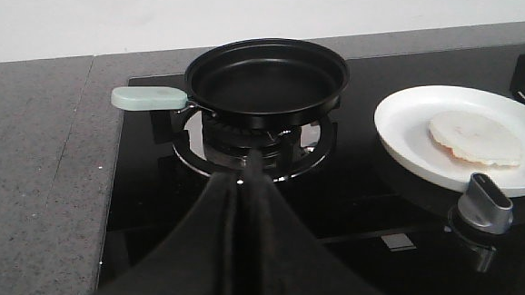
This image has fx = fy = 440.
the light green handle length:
2.5 in
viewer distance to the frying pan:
19.7 in
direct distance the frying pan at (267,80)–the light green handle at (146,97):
6.9 in
